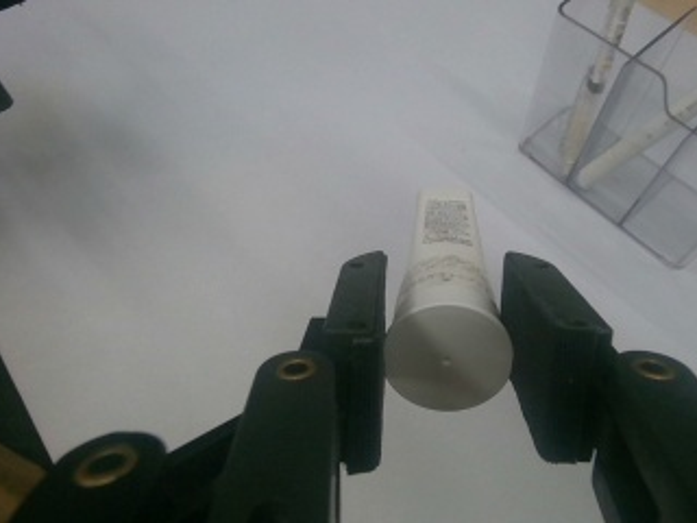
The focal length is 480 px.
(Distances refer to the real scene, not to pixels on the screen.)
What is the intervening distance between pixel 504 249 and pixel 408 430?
118 mm

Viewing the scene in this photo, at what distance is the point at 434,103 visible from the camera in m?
0.332

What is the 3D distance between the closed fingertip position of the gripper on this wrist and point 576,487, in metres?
0.171

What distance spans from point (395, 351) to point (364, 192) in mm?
224

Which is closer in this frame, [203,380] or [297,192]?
[203,380]

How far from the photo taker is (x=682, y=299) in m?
0.250

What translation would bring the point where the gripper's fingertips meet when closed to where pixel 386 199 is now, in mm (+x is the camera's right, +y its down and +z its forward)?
(5, -46, 188)

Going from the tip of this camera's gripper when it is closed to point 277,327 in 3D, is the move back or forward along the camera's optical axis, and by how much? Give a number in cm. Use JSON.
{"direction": "forward", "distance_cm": 15.7}

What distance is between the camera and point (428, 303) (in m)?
0.083

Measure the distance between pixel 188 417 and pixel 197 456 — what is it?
204mm

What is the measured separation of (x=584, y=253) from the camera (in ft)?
0.883

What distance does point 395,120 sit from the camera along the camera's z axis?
12.88 inches

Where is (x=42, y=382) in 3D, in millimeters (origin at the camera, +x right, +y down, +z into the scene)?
(-162, 64, 267)

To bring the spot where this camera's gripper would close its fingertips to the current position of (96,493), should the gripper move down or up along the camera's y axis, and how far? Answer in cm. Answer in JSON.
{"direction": "down", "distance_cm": 1.8}

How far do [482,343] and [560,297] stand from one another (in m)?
0.016

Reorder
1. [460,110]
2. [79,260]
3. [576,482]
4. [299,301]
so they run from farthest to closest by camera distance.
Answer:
[460,110] > [79,260] > [299,301] > [576,482]

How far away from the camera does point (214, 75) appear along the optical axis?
1.188 ft

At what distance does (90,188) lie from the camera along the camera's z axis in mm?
324

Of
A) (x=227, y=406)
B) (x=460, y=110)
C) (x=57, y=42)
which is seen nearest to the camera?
(x=227, y=406)

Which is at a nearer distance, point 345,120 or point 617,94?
point 617,94

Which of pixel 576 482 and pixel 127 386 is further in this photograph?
pixel 127 386

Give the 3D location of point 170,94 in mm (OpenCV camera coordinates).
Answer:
(-128, -121, 356)

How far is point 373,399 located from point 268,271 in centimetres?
21.6

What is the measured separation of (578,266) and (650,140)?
8.0 centimetres

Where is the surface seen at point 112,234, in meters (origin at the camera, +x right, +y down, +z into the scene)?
(-0.145, -0.017, 0.306)

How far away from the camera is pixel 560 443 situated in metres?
0.073

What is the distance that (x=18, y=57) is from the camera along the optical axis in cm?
38.4
